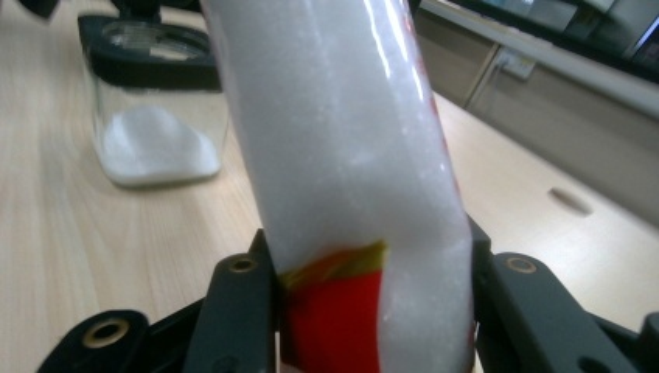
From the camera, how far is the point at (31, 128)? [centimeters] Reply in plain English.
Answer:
The point at (31, 128) sits 22.4 centimeters from the camera.
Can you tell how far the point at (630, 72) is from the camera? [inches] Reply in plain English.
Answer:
The range from the camera to the point at (630, 72) is 38.1 inches.
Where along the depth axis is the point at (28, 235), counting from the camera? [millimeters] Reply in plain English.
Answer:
Seen from the camera, the point at (28, 235) lies at a depth of 164 millimeters.
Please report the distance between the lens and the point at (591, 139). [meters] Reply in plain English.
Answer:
Along the camera's viewing axis, the point at (591, 139) is 1.072 meters out.
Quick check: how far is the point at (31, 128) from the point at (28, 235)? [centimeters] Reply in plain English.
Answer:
Measured in 3D, the distance from the point at (31, 128) to the point at (28, 235) is 10.1 centimeters.
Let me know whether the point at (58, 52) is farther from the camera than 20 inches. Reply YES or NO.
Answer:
NO
